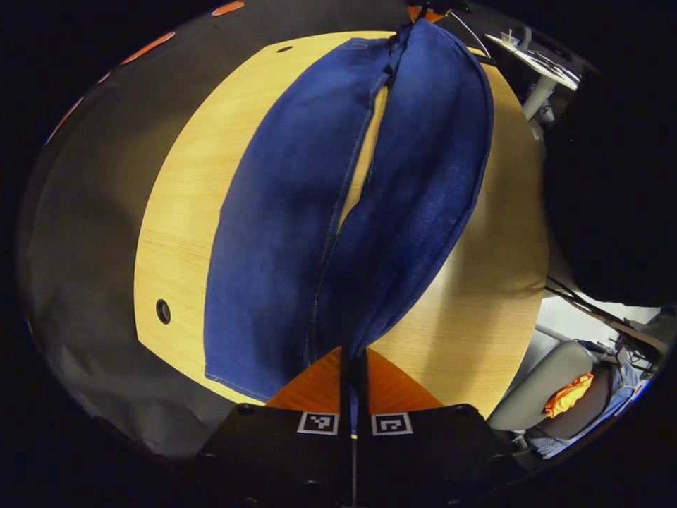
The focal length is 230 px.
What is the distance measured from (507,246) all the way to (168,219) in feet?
1.721

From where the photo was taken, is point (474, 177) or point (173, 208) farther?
point (173, 208)

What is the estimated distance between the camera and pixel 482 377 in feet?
0.630

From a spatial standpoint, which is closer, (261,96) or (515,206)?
(515,206)

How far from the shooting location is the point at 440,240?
7.34 inches

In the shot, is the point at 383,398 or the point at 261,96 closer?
the point at 383,398

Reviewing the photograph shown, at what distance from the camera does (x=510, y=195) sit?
0.678 feet

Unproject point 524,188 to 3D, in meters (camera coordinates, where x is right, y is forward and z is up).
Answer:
(0.233, 0.202, 0.098)

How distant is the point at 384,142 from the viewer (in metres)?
0.236

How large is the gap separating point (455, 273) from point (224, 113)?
50.4cm

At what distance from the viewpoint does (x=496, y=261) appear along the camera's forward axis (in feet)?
0.678

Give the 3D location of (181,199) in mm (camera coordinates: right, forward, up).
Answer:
(-281, 320, 111)

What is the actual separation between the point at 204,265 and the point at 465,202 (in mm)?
344

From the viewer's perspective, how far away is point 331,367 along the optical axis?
4.54 inches

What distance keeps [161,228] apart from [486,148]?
1.753 ft

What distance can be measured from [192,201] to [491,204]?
0.433 metres

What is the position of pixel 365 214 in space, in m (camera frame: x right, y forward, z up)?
(0.028, 0.230, 0.047)

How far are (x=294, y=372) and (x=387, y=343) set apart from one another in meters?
0.118

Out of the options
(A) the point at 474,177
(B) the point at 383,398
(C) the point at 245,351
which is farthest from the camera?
(C) the point at 245,351

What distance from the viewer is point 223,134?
310 mm

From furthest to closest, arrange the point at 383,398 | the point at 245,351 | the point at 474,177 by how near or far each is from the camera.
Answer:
the point at 245,351 > the point at 474,177 > the point at 383,398

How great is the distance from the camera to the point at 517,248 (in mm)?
201

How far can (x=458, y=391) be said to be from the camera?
19.7cm
